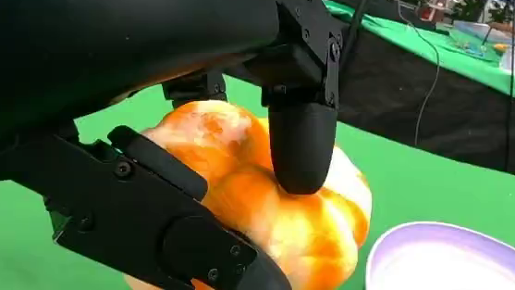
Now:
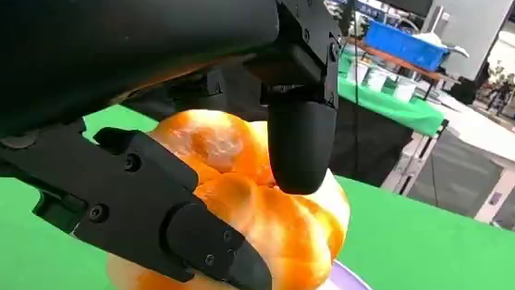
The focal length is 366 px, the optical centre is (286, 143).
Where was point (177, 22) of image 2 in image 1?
on the gripper
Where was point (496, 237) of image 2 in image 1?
out of view
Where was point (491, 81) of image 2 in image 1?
out of view
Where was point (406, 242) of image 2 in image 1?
out of view
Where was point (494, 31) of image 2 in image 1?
out of view
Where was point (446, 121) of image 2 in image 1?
out of view
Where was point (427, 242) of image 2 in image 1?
out of view
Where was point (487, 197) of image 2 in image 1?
out of view
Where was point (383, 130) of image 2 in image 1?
out of view
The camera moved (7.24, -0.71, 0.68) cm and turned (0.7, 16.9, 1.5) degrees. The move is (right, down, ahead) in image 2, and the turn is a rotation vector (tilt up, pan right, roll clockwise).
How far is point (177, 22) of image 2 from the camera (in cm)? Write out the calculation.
Same point in image 1: it moves with the camera, so can't triangulate
Depth by eye ≈ 6.7 cm
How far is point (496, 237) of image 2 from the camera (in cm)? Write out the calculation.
Same point in image 1: out of view, so can't triangulate
Depth by eye ≈ 56.9 cm
